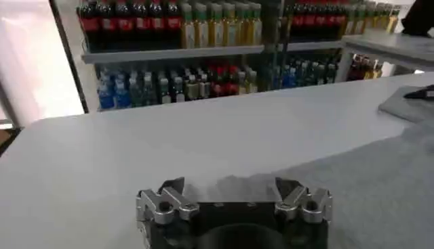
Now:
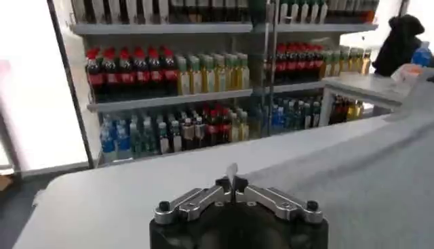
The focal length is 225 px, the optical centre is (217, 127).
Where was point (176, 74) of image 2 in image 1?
[180, 23]
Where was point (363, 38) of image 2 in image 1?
out of view
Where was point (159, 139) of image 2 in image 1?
[161, 97]
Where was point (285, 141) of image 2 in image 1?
[309, 94]
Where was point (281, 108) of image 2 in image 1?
[293, 69]
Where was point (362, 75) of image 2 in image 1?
[388, 34]
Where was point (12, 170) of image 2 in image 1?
[11, 125]
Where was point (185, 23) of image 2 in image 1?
out of view
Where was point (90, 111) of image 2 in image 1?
[85, 62]
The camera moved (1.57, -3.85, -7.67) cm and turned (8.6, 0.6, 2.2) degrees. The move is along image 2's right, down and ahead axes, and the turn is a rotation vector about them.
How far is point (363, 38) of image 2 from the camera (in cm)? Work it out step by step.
Match in image 1: out of view, so can't triangulate
Estimated depth ≈ 170.5 cm
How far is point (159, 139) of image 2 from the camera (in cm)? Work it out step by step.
Match in image 1: (161, 97)
Lens distortion: small
With the camera's turn undone = (161, 97) rotated by (-8.6, -0.6, -2.2) degrees = (158, 133)
Shift in y = 133 − 139 = -6 px, too small to triangulate
Estimated depth ≈ 126.7 cm
